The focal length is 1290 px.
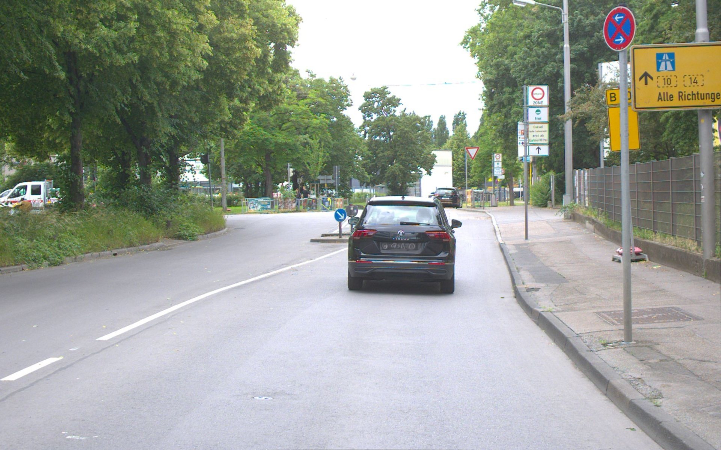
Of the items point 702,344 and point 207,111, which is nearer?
point 702,344

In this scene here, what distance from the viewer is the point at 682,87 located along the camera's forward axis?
64.1 ft

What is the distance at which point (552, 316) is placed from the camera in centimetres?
1596

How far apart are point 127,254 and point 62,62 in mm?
5160

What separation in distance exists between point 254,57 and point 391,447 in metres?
36.0

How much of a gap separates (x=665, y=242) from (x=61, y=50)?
1592 centimetres

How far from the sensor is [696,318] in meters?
14.2

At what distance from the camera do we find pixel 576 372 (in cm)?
1182

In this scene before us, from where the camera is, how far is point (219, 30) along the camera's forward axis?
128 ft

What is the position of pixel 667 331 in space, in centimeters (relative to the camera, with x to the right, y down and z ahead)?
(322, 115, 1342)

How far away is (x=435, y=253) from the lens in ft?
67.4

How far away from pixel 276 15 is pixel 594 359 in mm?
35224

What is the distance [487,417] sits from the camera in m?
9.15

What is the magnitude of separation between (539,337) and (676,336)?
2262 mm

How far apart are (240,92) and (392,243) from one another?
31.4 m

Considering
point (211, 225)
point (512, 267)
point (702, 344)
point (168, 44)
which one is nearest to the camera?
point (702, 344)

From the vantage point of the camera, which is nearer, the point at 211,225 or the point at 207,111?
the point at 211,225

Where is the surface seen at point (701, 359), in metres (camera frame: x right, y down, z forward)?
(3.01, 1.21, 11.29)

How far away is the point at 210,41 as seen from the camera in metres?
35.9

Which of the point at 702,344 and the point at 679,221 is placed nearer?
the point at 702,344

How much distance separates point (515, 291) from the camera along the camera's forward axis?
74.0 ft

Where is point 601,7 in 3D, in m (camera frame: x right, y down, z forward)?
(11.84, -10.30, 62.51)

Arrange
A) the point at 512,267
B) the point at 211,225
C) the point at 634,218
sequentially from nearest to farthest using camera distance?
the point at 512,267 → the point at 634,218 → the point at 211,225
